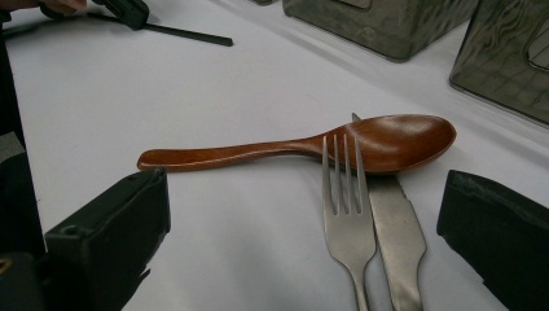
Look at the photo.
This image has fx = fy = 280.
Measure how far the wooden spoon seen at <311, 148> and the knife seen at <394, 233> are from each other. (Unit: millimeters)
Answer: About 60 mm, straight-line.
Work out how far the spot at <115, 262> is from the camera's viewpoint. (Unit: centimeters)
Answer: Roughly 6.1 cm.
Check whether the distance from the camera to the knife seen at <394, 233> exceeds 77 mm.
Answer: Yes.
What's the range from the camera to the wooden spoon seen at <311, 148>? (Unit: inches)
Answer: Maybe 6.2 in.
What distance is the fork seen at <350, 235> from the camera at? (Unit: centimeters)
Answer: Looks like 13.5 cm.
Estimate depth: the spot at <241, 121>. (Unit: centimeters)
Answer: Looks like 20.0 cm.
